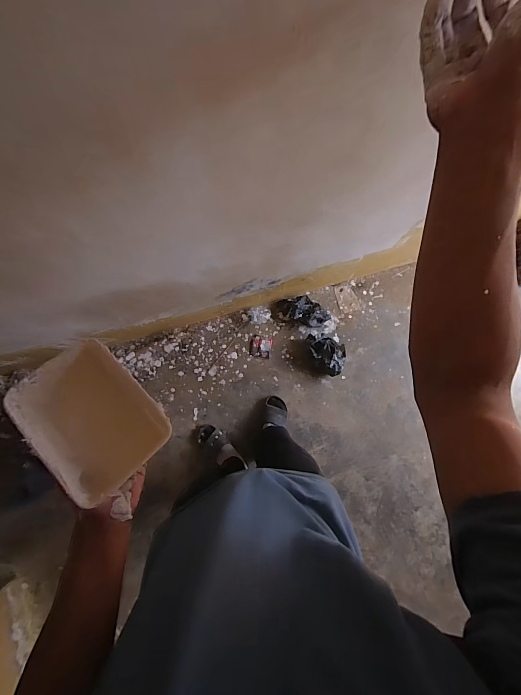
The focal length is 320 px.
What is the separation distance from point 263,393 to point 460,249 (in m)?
1.137

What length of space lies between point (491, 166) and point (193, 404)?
1.226 meters

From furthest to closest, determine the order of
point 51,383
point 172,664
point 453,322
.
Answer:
point 51,383 > point 453,322 > point 172,664

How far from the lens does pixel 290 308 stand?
4.585 ft

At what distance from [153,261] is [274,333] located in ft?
2.391

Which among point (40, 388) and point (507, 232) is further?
point (40, 388)

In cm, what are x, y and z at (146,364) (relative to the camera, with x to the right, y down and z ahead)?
(-46.8, 6.9, 132.4)

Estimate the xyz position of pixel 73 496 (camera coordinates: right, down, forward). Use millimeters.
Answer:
(-197, 156, 338)

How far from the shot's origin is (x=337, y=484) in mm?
1347

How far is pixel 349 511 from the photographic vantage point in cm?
134.4

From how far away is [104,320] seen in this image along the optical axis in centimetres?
104.6

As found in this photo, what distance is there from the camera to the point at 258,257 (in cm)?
87.8

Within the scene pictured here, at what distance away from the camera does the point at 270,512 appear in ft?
1.503

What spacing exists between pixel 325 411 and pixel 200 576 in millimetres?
1126

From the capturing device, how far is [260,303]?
135.7 centimetres

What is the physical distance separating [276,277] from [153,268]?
1.470 feet

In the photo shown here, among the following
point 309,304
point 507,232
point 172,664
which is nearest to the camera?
point 172,664

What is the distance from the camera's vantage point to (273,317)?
1399 mm

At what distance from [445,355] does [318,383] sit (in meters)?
1.105

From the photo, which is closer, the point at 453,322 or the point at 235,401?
the point at 453,322

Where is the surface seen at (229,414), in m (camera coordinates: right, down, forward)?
(-0.128, 0.278, 1.340)

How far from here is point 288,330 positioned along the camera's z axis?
1.405 m

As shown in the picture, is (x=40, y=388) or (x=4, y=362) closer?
(x=40, y=388)
